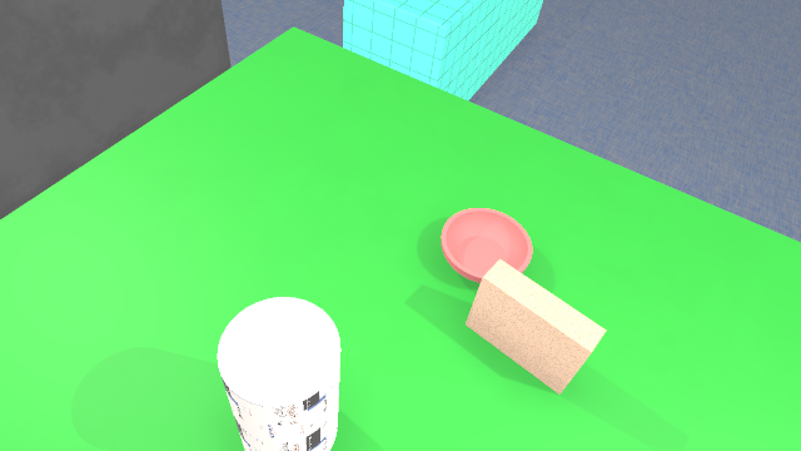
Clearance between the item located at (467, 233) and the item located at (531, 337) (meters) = 0.012
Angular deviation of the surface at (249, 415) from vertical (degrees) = 0
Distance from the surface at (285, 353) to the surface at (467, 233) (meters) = 0.261
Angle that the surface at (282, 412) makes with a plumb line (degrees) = 0
